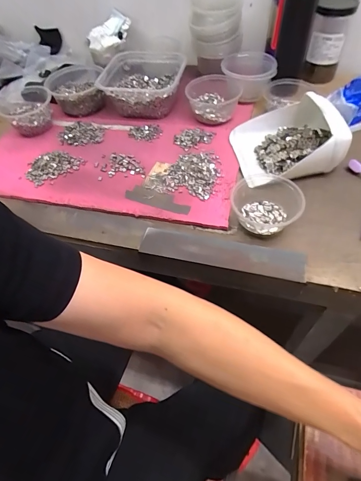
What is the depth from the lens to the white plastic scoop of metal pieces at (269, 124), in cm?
55.6
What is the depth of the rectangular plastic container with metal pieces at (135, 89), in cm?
69.7
